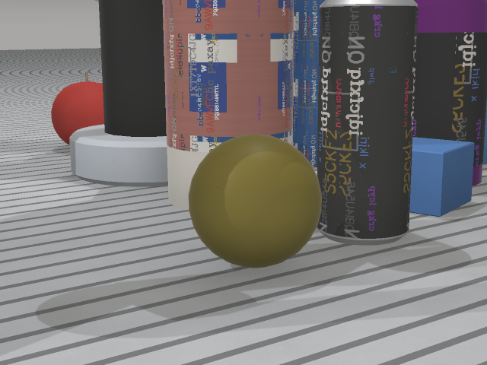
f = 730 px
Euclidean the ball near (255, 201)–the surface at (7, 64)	257.0 cm.
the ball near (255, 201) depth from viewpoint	33.2 cm.
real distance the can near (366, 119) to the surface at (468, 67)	18.3 cm.
